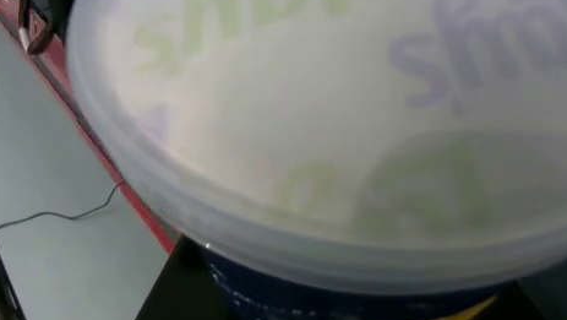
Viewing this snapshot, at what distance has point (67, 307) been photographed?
48.33 inches

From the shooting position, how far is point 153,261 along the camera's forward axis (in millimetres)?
1269

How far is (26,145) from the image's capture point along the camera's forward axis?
1.580m

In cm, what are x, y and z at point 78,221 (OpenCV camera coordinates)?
(-70.1, 21.2, 137.9)

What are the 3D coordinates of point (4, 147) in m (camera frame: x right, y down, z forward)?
(-1.102, -0.048, 1.589)

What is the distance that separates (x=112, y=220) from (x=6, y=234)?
374 mm

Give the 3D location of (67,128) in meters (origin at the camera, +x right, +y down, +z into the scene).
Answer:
(-0.852, -0.125, 1.594)

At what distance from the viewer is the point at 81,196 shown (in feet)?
4.684

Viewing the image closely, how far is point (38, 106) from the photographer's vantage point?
1.687 meters

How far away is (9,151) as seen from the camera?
62.03 inches

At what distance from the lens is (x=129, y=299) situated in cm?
121.7

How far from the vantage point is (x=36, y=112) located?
167.0 cm

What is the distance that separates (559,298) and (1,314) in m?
0.533

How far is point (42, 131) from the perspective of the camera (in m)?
1.609
